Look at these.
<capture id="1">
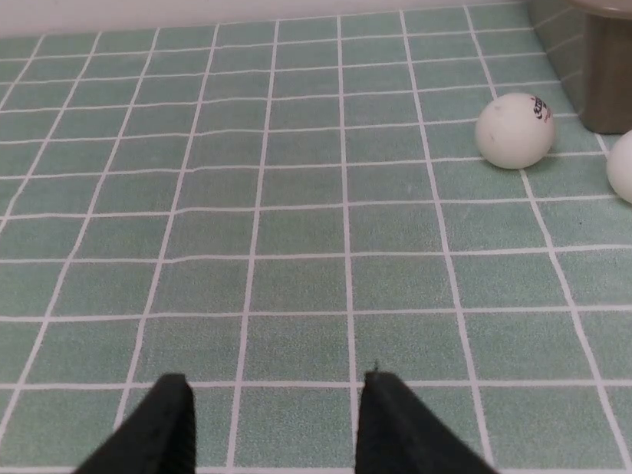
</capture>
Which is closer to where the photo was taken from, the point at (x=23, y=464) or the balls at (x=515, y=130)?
point at (x=23, y=464)
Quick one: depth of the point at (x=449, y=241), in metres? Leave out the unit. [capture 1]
0.355
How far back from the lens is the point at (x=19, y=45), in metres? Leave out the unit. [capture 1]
0.541
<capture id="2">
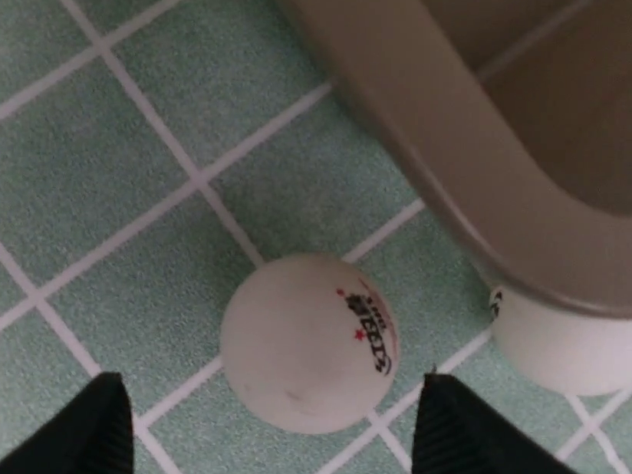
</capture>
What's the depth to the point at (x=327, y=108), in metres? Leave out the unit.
0.181
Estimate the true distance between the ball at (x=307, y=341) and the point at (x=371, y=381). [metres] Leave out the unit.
0.017
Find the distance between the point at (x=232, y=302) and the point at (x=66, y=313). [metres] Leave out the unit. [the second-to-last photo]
0.081
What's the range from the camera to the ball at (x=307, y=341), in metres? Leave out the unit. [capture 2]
0.139
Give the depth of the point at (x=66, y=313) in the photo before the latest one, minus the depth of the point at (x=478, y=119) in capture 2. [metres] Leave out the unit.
0.233
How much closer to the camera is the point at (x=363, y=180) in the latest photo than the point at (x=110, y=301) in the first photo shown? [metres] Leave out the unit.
0.147
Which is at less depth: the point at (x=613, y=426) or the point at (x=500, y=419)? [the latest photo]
point at (x=500, y=419)
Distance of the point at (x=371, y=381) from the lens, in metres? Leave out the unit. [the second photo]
0.144
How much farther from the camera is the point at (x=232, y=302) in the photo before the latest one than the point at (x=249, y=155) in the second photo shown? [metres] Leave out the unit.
0.153
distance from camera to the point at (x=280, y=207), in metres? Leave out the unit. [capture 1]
0.380
